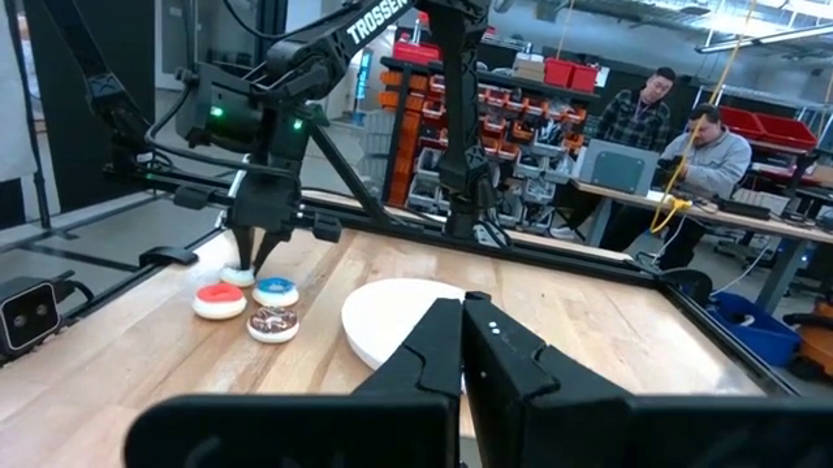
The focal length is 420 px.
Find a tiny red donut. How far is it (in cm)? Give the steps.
Position in the image: (218, 293)
Edge pixels: (197, 293), (242, 293)
Span in pixels = 242 - 197 = 45 px
True span ≈ 4.3 cm
Distance from the camera = focal length × true span / span in pixels = 420 × 4.3 / 45 = 40.1 cm
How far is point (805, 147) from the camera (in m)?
2.951
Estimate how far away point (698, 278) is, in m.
0.687
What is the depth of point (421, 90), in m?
2.280
